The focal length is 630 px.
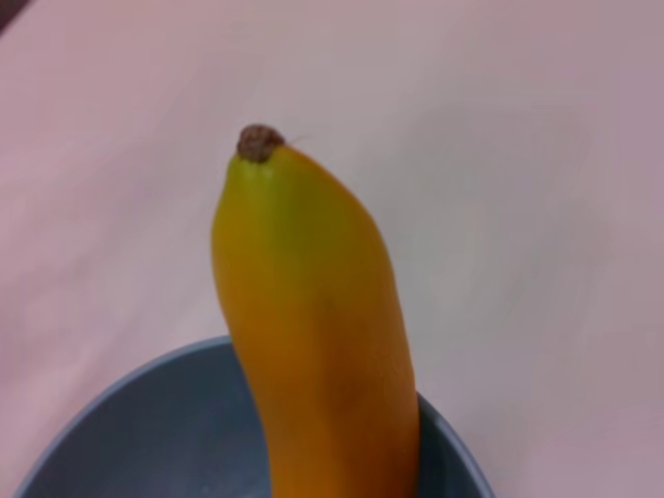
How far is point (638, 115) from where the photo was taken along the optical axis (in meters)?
0.34

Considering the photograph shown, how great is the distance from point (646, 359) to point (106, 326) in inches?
11.45

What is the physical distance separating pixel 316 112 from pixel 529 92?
5.40 inches

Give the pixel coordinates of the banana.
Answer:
[311,312]

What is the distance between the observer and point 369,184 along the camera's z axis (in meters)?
0.37

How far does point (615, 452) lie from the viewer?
0.824 feet

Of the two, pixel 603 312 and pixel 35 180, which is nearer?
pixel 603 312

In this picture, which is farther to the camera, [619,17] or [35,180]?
[35,180]

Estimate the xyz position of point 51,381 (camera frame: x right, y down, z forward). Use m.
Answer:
(-0.167, 0.076, 0.368)

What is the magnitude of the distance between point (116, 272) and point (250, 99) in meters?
0.15

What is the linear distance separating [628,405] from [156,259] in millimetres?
276

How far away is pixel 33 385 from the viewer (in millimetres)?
371

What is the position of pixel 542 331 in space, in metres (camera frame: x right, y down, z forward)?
(0.093, 0.037, 0.288)

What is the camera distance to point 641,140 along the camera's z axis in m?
0.33

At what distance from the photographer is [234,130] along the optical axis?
1.449 ft

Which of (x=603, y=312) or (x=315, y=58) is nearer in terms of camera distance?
(x=603, y=312)

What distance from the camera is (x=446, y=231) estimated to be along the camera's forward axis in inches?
13.21

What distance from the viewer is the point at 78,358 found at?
37.1cm
